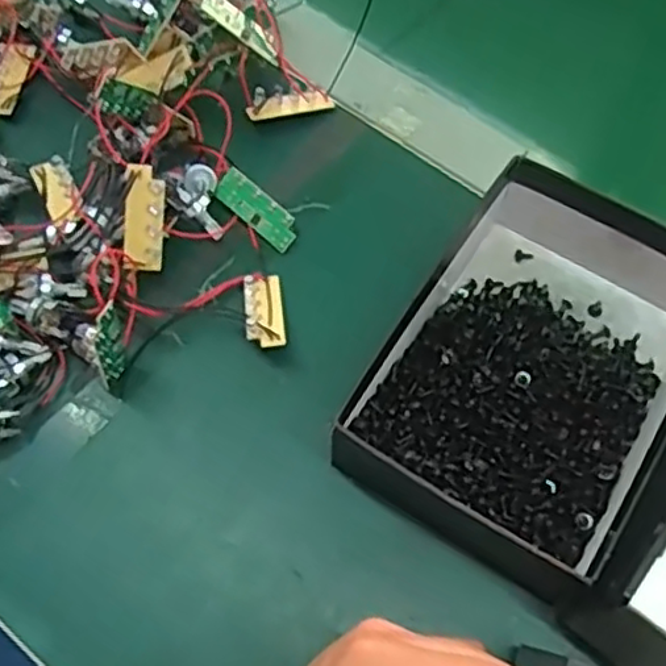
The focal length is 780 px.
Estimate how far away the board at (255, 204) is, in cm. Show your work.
Opposite edges: (220, 178), (294, 241)
Actual span ≈ 4.9 cm
Apparent span = √((294 - 220)² + (241 - 178)²) = 97 px
Depth = focal length · actual span / apparent span = 780 · 4.9 / 97 = 39.4 cm
